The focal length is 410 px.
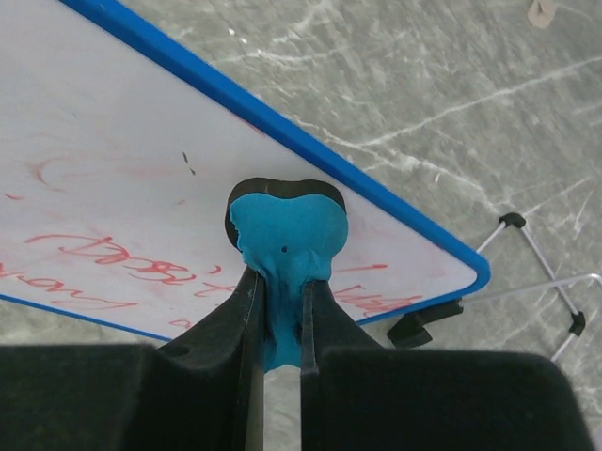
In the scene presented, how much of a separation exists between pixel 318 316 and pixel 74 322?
9.83 inches

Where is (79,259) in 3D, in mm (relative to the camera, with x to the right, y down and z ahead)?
(-104, 16, 192)

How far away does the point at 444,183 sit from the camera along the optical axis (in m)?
0.361

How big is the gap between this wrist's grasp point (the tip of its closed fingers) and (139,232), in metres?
0.071

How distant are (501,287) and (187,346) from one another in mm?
380

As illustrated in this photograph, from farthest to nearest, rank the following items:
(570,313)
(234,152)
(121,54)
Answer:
1. (570,313)
2. (234,152)
3. (121,54)

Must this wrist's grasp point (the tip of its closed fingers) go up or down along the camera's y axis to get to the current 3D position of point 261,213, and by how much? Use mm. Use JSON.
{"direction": "up", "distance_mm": 22}

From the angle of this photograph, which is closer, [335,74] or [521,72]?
[335,74]

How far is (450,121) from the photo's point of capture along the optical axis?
0.358 meters

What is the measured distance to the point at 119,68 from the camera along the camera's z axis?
10.3cm

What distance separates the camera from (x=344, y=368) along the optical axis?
1.36 inches

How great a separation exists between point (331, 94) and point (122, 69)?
0.241 meters

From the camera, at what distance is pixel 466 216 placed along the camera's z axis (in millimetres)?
370

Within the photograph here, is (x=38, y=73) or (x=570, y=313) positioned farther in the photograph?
(x=570, y=313)

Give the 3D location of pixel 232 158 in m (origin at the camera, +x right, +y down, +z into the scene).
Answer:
(-0.022, -0.021, 0.131)

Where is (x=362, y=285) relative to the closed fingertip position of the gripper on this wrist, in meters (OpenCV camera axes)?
(0.032, 0.009, 0.036)

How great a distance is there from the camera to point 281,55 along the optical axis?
12.24 inches

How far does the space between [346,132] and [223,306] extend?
0.252 metres

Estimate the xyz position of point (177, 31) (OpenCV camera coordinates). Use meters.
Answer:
(-0.088, -0.138, 0.288)

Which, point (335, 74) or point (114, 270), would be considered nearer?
point (114, 270)

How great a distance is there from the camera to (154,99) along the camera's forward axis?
11.2 centimetres

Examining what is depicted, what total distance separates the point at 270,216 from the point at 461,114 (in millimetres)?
292

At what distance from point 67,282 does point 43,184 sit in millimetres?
83

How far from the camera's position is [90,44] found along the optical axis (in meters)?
0.097

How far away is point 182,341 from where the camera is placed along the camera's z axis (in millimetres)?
83

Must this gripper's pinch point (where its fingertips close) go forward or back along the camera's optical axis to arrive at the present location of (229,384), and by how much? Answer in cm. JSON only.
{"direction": "back", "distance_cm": 8.4}

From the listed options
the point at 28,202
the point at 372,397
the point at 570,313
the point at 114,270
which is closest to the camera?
the point at 372,397
